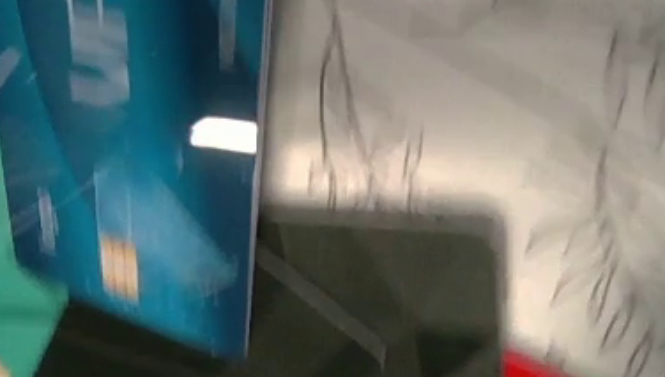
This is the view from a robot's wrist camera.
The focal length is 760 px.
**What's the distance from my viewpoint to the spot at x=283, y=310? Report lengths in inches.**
5.1 in

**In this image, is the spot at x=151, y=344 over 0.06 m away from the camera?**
yes

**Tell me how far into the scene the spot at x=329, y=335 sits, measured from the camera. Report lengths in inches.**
5.1 in

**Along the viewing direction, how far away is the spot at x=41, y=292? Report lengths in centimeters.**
15.5 cm

